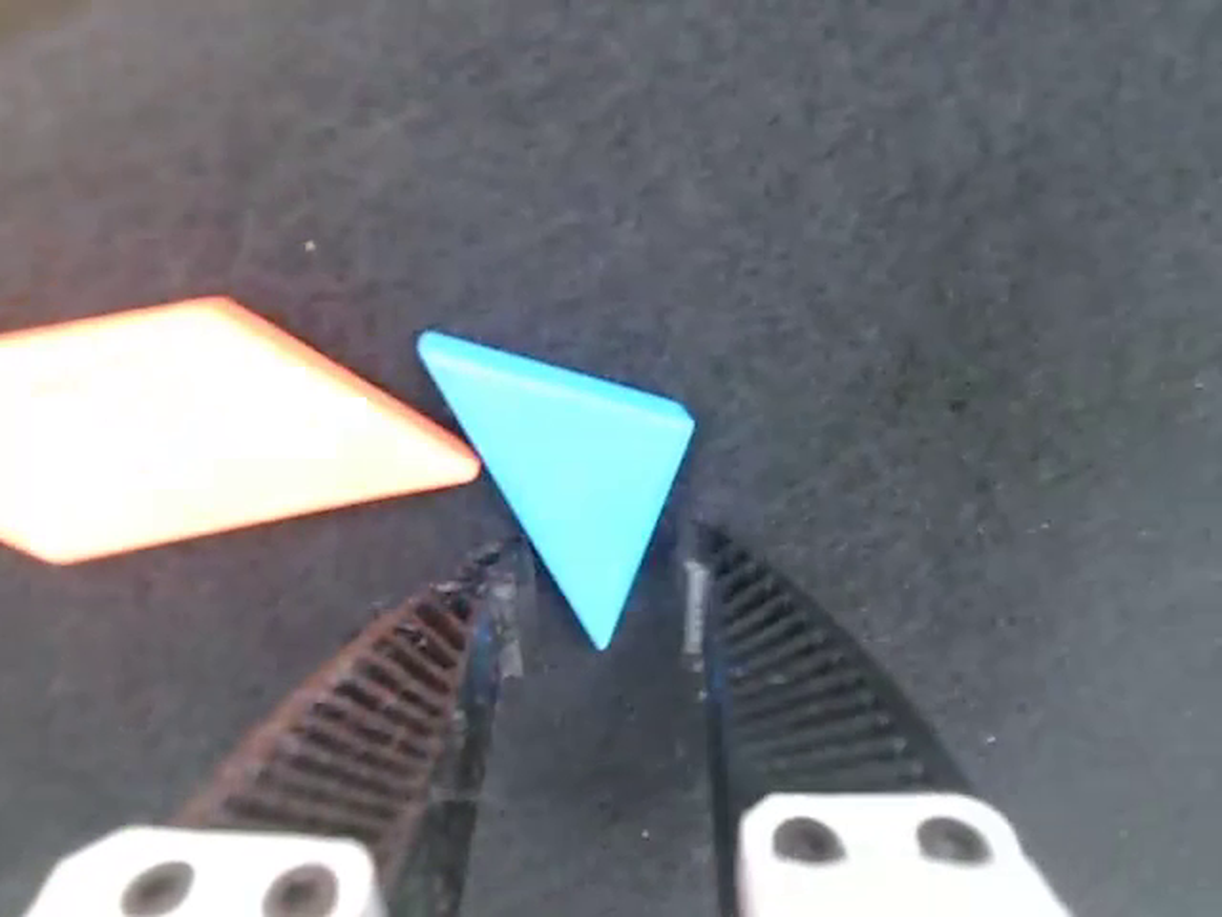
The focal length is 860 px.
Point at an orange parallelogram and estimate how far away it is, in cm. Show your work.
Location: (191, 430)
Edge pixels: (204, 299), (244, 526)
Size in the image = √((244 − 204)² + (526 − 299)²) = 230 px
Physical size ≈ 2.7 cm
Distance from the camera = focal length × physical size / size in the image = 860 × 2.7 / 230 = 10.1 cm
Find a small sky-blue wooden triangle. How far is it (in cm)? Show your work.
Location: (573, 470)
Edge pixels: (504, 496), (665, 398)
Size in the image = √((665 − 504)² + (496 − 398)²) = 188 px
Physical size ≈ 2.3 cm
Distance from the camera = focal length × physical size / size in the image = 860 × 2.3 / 188 = 10.5 cm
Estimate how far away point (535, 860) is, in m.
0.14
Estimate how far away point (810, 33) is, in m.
0.10
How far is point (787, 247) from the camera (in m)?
0.11
